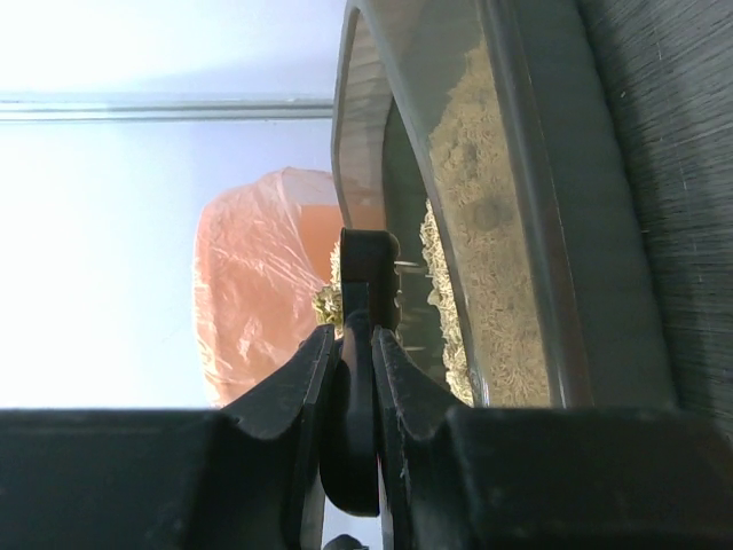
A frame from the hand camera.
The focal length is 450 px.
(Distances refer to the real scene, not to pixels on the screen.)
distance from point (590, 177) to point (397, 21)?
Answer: Approx. 11.0 cm
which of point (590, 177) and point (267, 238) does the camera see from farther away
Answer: Point (267, 238)
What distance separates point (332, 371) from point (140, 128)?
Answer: Approx. 91.9 cm
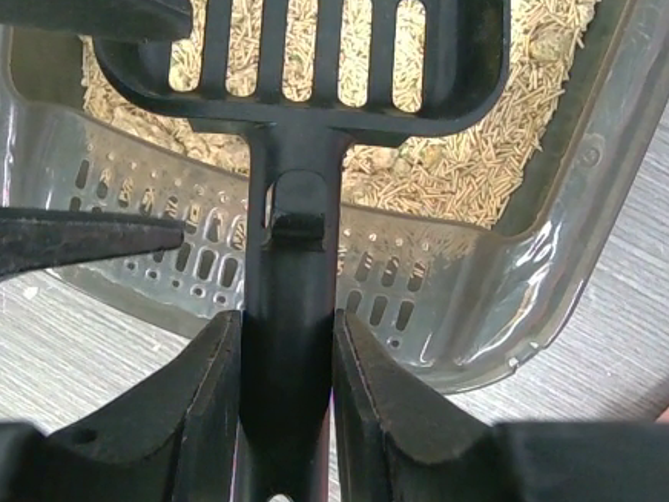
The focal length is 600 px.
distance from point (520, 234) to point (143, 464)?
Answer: Approx. 18.0 cm
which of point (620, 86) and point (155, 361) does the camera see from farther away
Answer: Point (155, 361)
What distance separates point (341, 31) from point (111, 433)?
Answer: Approx. 12.7 cm
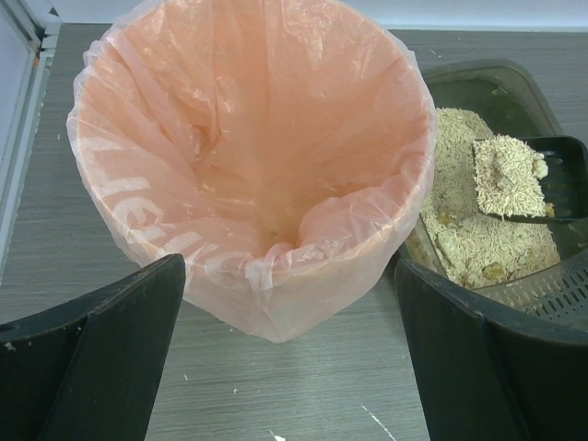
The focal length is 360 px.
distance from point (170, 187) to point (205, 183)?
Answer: Approx. 16.7 cm
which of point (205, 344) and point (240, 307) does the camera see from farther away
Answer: Point (205, 344)
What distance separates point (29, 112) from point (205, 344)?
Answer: Approx. 43.7 cm
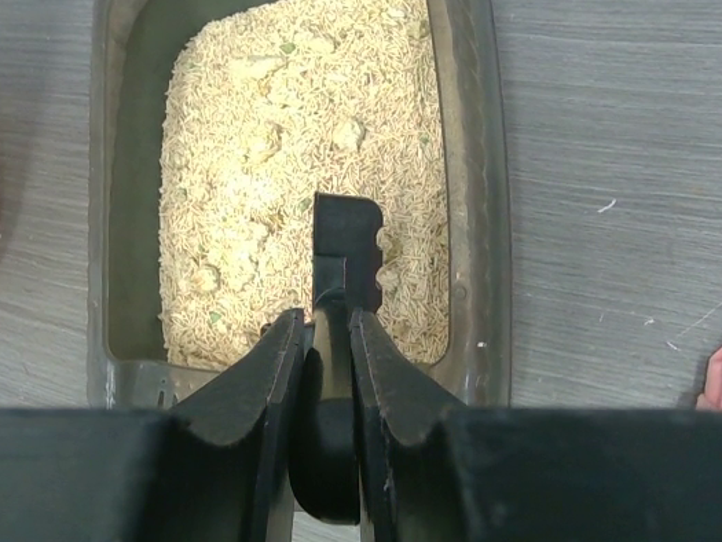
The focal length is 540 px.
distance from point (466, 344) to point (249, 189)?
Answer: Approx. 19.4 cm
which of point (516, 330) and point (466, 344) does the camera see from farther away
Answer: Point (516, 330)
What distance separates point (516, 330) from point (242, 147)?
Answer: Approx. 22.3 cm
